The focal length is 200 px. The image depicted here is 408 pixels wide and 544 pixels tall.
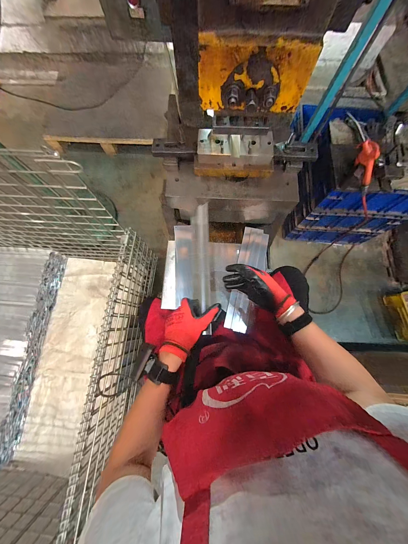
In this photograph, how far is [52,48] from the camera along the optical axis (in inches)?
49.06

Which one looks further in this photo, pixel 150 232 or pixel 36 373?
pixel 150 232

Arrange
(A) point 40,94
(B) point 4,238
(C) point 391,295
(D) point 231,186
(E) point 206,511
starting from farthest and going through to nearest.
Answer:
(A) point 40,94
(C) point 391,295
(B) point 4,238
(D) point 231,186
(E) point 206,511

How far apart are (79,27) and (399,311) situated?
7.742ft

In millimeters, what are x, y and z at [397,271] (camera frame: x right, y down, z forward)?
(1063, -4, 1094)

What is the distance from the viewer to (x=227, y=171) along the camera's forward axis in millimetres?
526

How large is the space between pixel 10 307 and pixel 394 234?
2.13m

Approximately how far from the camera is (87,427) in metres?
0.57

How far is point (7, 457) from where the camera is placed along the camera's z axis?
2.613ft

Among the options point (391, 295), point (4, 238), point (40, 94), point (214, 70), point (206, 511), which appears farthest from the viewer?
point (40, 94)

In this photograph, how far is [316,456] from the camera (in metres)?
0.20

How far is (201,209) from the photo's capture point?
52.6cm

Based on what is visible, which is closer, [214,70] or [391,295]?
[214,70]

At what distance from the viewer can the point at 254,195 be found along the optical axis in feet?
1.77

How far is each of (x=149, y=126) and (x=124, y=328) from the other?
121.8 cm

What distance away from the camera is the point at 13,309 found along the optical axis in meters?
1.04

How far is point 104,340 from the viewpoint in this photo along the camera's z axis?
63.3 centimetres

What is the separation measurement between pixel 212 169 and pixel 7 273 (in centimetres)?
117.5

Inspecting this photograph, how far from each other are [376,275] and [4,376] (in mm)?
1989

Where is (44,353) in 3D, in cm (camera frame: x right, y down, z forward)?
(-74.3, 37.8, 92.7)

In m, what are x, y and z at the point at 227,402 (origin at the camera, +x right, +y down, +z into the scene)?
(0.030, 0.172, 0.264)

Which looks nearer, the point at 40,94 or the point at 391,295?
the point at 391,295

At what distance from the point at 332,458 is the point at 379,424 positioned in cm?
6.7
